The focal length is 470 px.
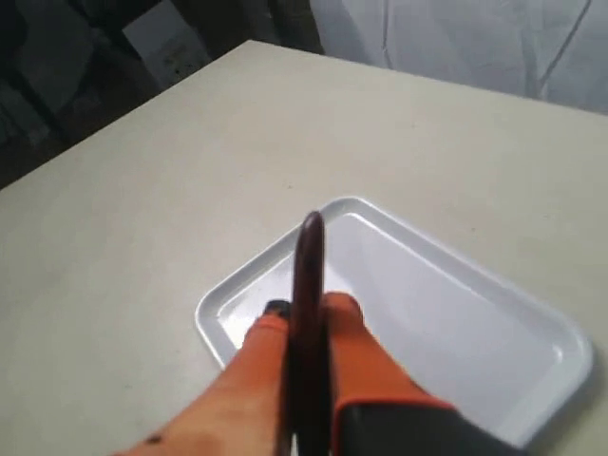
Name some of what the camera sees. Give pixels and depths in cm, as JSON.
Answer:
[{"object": "tray", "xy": [457, 323], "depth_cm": 33.2}, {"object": "spoon handle", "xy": [310, 276], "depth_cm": 9.5}]

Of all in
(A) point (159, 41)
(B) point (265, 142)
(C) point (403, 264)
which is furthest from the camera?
(A) point (159, 41)

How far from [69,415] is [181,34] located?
3.938 ft

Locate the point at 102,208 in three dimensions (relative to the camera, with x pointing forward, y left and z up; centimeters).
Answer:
(64.4, 27.4, -0.1)

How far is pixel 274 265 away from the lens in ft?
1.443

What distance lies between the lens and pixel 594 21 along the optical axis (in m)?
0.535

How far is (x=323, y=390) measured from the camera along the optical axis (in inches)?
3.73

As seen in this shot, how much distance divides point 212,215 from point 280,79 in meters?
0.321

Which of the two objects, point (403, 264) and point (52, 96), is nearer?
point (403, 264)

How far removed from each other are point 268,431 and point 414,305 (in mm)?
306

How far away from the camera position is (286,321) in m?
0.103

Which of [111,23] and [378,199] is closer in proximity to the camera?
[378,199]

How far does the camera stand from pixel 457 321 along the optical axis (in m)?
0.334

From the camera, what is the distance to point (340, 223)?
0.451m

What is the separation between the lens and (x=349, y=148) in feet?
1.784

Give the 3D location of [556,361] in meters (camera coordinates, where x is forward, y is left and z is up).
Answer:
(0.290, -0.156, -0.094)

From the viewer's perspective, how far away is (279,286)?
1.371 ft

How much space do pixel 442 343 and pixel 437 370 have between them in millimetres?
21
